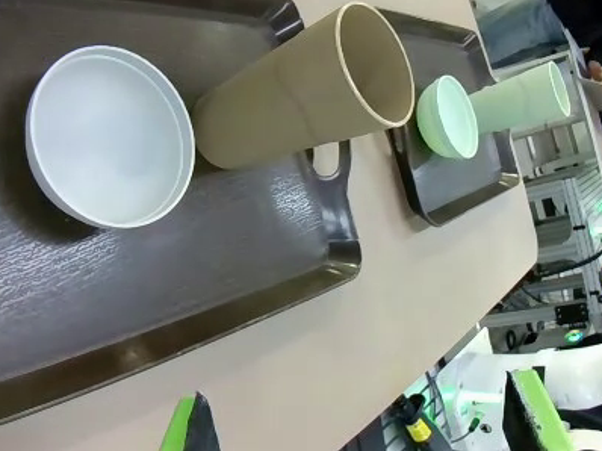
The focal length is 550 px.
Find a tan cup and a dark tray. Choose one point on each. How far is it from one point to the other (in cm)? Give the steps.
Tan cup: at (333, 85), depth ≈ 33.5 cm
Dark tray: at (40, 307), depth ≈ 31.0 cm
Difference in the image plane ≈ 23.1 cm
Depth difference = 33.5 - 31.0 = 2.5 cm
Total distance = √(difference in the image plane² + depth difference²) = √(23.1² + 2.5²) = 23.2 cm
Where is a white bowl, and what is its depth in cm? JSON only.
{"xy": [108, 120], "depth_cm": 35.9}
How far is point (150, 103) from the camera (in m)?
0.378
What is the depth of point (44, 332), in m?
0.311
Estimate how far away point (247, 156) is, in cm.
42.8
